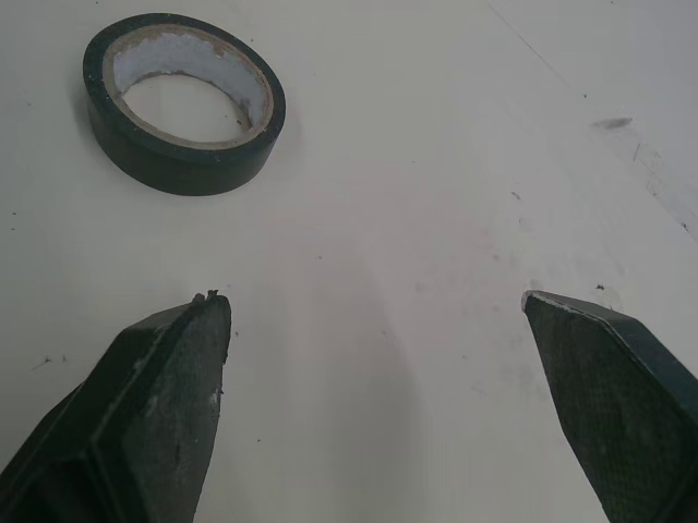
**Depth to the spot at pixel column 131, row 93, please.**
About 12.4cm.

**Estimate depth: the spot at pixel column 398, row 459.**
About 11.5cm.

**When you look at this photo, can you tell me which of the two, the spot at pixel column 98, row 128 or the spot at pixel column 192, row 377, is positioned farther away from the camera that took it?**
The spot at pixel column 98, row 128.

**How much distance lies between the spot at pixel column 29, row 232 and the spot at pixel column 98, row 128, point to point?**
About 3.1cm.

**Please tell me whether the spot at pixel column 554, row 253 or the spot at pixel column 82, row 108 is farther from the camera.**
The spot at pixel column 554, row 253.

**In this picture, how far from the camera is the spot at pixel column 29, row 232?**
About 10.1cm.

**Compute the norm of the vector from the spot at pixel column 82, row 108 to the spot at pixel column 192, row 377.**
About 9.0cm.

